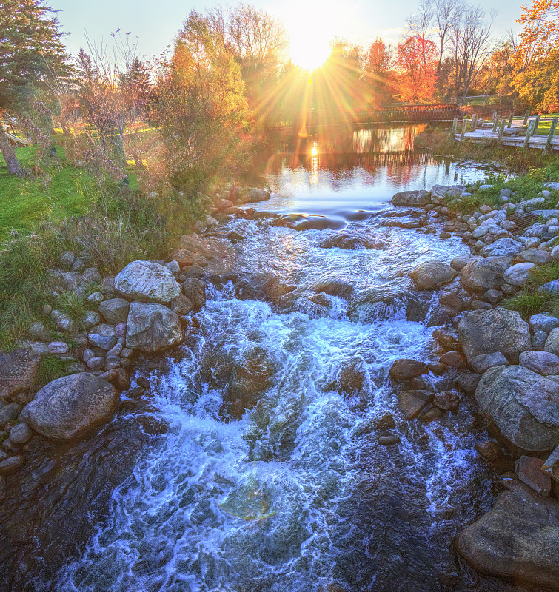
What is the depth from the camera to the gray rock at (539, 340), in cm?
660.9
